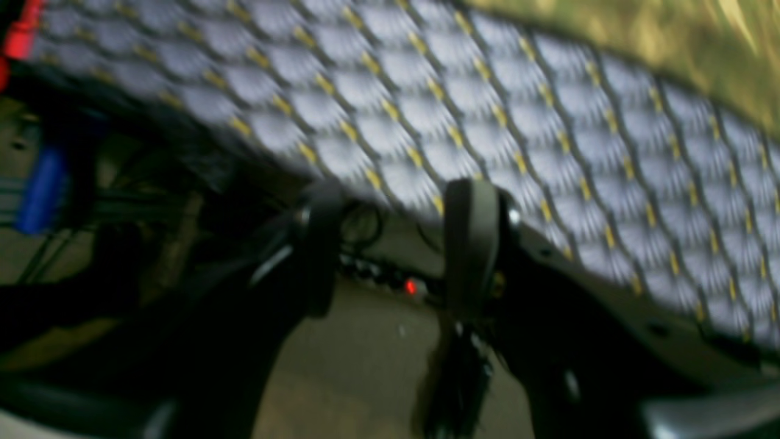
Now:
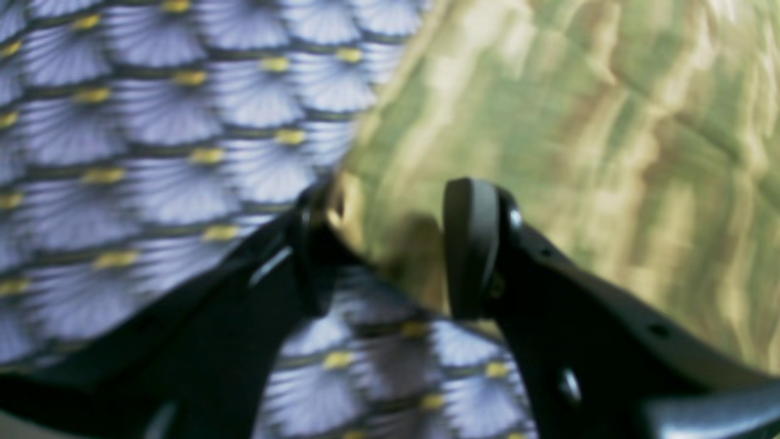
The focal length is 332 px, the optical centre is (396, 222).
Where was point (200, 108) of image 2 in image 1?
out of view
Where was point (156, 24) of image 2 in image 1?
out of view
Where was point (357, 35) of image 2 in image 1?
out of view
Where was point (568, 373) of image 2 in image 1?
on the gripper
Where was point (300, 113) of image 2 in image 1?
out of view
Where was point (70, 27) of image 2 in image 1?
out of view
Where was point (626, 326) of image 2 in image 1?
on the gripper
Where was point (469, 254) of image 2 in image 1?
on the gripper
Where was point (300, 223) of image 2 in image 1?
on the gripper
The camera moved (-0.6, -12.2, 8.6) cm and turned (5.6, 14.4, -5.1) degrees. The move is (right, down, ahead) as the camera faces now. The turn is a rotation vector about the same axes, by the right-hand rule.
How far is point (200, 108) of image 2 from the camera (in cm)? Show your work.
In image 1: out of view, so can't triangulate
Depth by eye ≈ 10.4 cm
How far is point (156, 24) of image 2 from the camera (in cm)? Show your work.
In image 1: out of view, so can't triangulate
Depth by eye ≈ 10.2 cm
